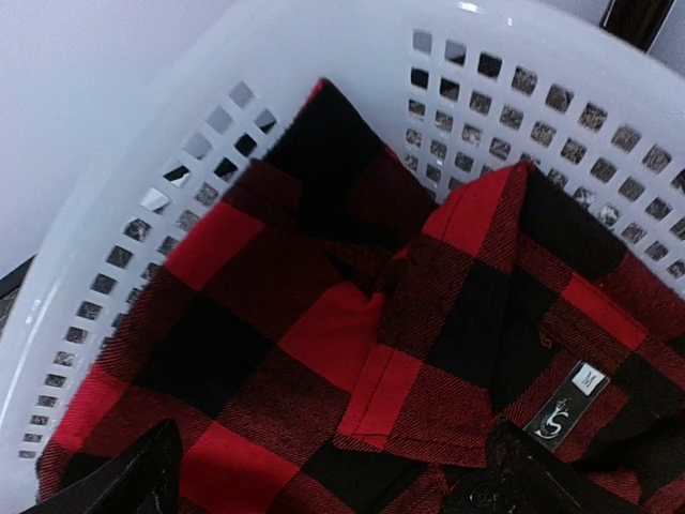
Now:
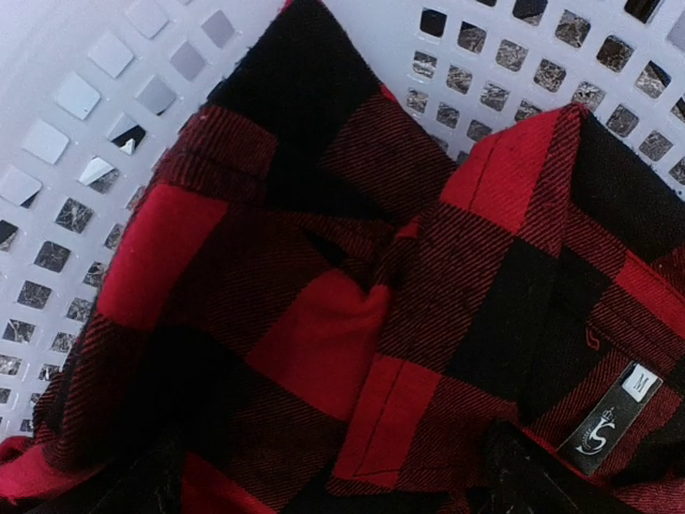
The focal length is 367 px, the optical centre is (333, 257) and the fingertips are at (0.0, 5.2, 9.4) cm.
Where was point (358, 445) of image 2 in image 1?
[357, 411]
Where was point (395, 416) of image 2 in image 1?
[386, 391]
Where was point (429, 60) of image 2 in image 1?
[417, 135]
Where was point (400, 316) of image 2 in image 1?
[391, 315]
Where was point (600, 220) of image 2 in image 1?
[549, 248]
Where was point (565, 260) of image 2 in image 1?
[521, 279]
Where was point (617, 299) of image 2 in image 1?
[564, 309]
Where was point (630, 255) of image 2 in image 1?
[576, 276]
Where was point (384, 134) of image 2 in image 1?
[388, 185]
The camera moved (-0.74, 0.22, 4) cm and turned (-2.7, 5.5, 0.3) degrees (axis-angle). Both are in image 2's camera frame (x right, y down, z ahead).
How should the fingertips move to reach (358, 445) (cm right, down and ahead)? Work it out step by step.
Match in image 1: (357, 411)
Lens distortion: large, but it mostly cancels out here
Without the rotation = (357, 411) rotated by (2.7, -5.5, -0.3) degrees = (322, 391)
Disparity in y = 391 - 445 = -54 px
Pixels from centre = 391 - 257 = 134 px
Depth = (focal length * move down - pixels from centre * move ahead) / disparity = (367 * 0.22 - 134 * 4) / (-54) = (80.74 - 536) / (-54) = -455.26 / (-54) = 8.4 cm
Right of the camera ≈ 0.6 cm
Down from the camera ≈ 4.7 cm
Offset = (right, down, depth) - fingertips = (0.6, 4.7, 8.4) - (0.0, 5.2, 9.4) = (0.6, -0.5, -1.0) cm
If I closed now, would that point be between the fingertips? yes
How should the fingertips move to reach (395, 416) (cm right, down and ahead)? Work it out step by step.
Match in image 1: (386, 391)
Lens distortion: small
Without the rotation = (386, 391) rotated by (2.7, -5.5, -0.3) degrees = (351, 370)
Disparity in y = 370 - 416 = -46 px
Pixels from centre = 370 - 257 = 113 px
Depth = (focal length * move down - pixels from centre * move ahead) / disparity = (367 * 0.22 - 113 * 4) / (-46) = (80.74 - 452) / (-46) = -371.26 / (-46) = 8.1 cm
Right of the camera ≈ 1.5 cm
Down from the camera ≈ 3.7 cm
Offset = (right, down, depth) - fingertips = (1.5, 3.7, 8.1) - (0.0, 5.2, 9.4) = (1.5, -1.5, -1.3) cm
If I closed now, would that point be between the fingertips? no
